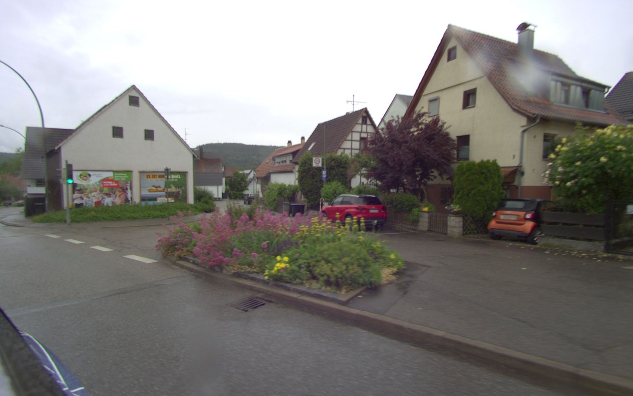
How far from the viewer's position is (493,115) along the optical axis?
14731 millimetres

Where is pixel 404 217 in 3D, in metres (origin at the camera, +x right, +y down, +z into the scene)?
(4.32, 0.95, 15.34)

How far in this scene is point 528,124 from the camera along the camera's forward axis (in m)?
13.3

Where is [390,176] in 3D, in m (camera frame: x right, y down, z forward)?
(3.47, -0.89, 14.43)

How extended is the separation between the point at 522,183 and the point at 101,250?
50.4ft

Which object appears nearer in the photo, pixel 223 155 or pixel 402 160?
pixel 402 160

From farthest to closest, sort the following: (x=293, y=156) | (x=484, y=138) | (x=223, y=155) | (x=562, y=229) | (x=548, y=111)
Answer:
(x=223, y=155) > (x=293, y=156) > (x=484, y=138) > (x=548, y=111) > (x=562, y=229)

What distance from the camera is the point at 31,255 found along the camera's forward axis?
359 inches

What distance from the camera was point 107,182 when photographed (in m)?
23.6

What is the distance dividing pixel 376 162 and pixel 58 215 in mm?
19764

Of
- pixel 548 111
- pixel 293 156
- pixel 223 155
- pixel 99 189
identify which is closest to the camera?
pixel 548 111

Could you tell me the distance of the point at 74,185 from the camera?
2229cm

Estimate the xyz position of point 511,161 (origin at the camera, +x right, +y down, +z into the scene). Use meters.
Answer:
(8.48, -1.47, 13.94)

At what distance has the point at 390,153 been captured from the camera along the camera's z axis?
1382cm

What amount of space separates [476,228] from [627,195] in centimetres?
452

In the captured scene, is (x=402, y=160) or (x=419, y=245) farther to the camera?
(x=402, y=160)

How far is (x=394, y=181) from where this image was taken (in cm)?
1480

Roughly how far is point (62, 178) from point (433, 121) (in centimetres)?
2332

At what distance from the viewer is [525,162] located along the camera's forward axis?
527 inches

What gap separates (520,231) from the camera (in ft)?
35.8

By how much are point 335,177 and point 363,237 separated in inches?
713

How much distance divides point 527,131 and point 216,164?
56669 mm

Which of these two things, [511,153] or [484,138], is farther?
[484,138]
